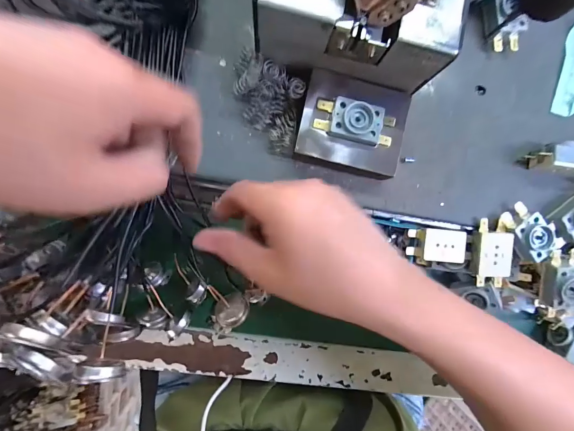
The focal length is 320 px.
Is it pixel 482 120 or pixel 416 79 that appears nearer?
pixel 416 79

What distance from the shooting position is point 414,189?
0.894ft

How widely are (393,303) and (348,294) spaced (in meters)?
0.027

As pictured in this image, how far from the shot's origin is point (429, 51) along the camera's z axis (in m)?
0.194

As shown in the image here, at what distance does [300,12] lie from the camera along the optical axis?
188 millimetres

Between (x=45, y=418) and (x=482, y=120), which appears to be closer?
(x=482, y=120)

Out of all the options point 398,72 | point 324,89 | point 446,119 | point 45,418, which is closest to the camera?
point 398,72

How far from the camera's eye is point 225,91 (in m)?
0.263

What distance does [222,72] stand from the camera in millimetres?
263

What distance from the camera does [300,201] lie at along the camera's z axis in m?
0.184

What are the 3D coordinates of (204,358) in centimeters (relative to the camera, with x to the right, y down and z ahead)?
(-7.3, 12.7, 29.2)

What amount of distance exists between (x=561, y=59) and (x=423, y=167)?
0.164m

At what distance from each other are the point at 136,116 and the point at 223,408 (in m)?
0.276

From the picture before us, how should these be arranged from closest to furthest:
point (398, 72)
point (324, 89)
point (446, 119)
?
point (398, 72), point (324, 89), point (446, 119)

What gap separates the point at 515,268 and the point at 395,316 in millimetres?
178

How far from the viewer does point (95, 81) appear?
0.122 metres

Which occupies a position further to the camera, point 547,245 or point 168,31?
point 547,245

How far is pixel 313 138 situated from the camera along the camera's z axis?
0.242m

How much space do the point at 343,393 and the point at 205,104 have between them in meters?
0.292

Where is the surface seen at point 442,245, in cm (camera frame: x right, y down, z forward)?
(13.4, 2.5, 26.9)

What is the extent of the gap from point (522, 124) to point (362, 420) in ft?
1.029

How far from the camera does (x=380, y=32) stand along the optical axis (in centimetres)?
19.7

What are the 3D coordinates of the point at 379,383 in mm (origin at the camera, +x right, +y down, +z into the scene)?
(89, 160, 303)
